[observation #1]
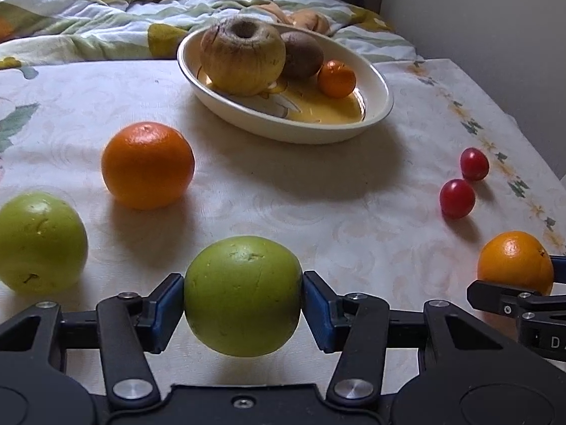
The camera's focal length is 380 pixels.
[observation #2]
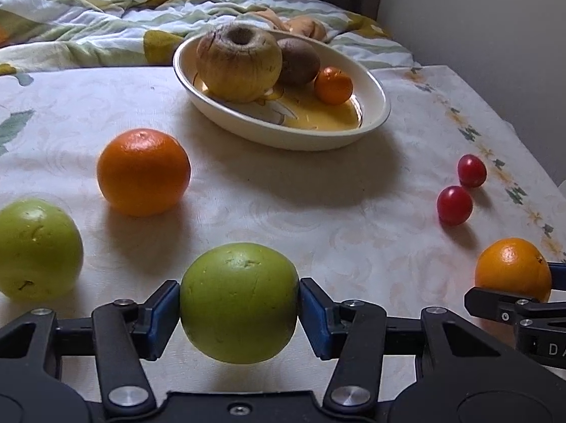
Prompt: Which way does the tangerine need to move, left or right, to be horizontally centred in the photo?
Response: Right.

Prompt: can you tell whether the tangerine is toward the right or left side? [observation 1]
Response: Left.

